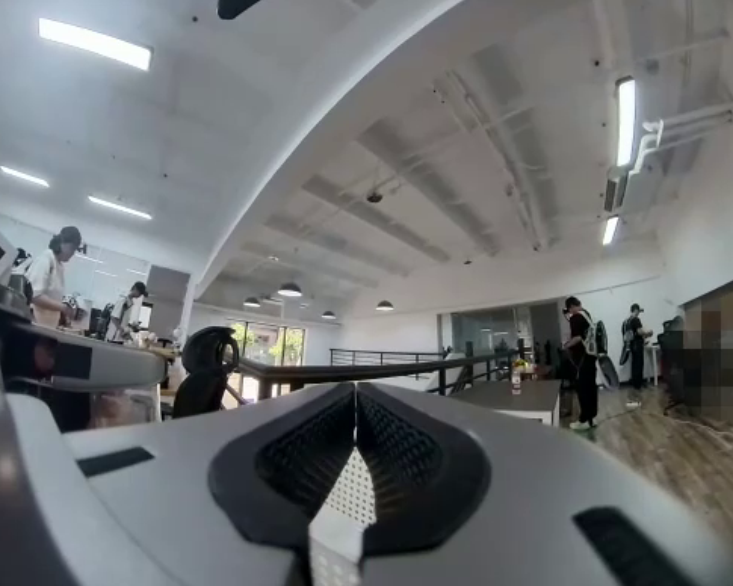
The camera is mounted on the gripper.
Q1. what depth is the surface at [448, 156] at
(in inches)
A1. 112.7 in from the camera.

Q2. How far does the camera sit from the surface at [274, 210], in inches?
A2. Close to 67.6 in.

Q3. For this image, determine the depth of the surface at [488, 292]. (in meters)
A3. Roughly 5.819 m.

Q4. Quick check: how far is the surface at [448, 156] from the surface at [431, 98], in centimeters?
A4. ~98.9 cm

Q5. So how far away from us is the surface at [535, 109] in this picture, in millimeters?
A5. It's 1803 mm away.

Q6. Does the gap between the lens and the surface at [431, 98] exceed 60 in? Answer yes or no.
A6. Yes.

